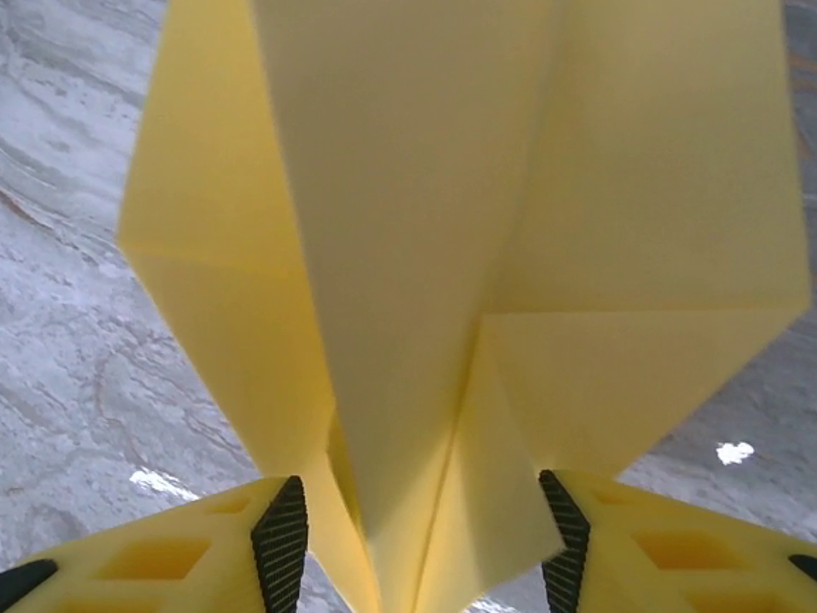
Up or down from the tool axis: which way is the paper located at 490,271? Go up.
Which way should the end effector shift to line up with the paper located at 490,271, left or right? It's right for the paper located at 490,271.
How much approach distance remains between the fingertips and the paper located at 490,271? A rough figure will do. That'd be 2 centimetres.
